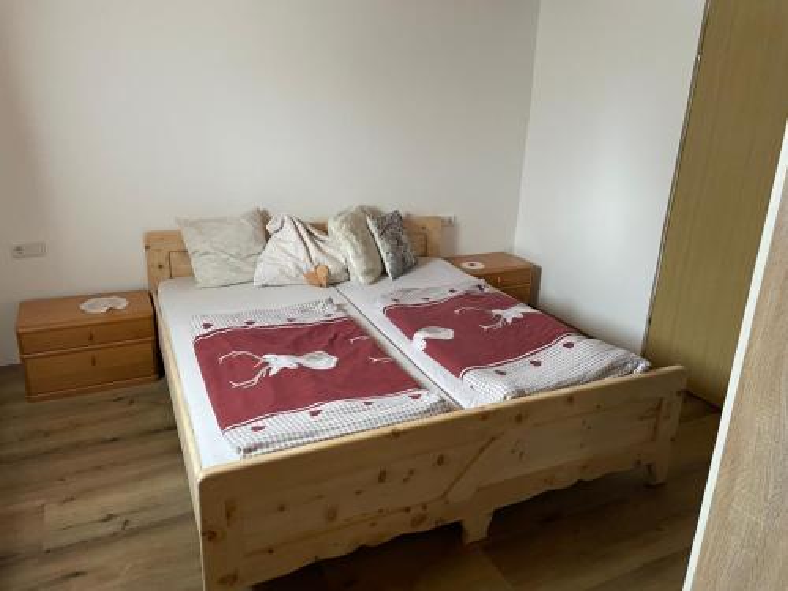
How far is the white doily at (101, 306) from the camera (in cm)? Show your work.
Opposite edges: (79, 307), (128, 302)
Physical size: about 24.2 cm
Size in the image = sqrt((128 - 79)^2 + (307 - 302)^2) = 49 px
Focal length: about 600 px
Depth = focal length * physical size / size in the image = 600 * 24.2 / 49 = 296.3 cm
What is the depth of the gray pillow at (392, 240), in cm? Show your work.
Opposite edges: (380, 212), (402, 275)
Physical size: about 38.5 cm
Size in the image = sqrt((402 - 380)^2 + (275 - 212)^2) = 67 px
Depth = focal length * physical size / size in the image = 600 * 38.5 / 67 = 344.8 cm
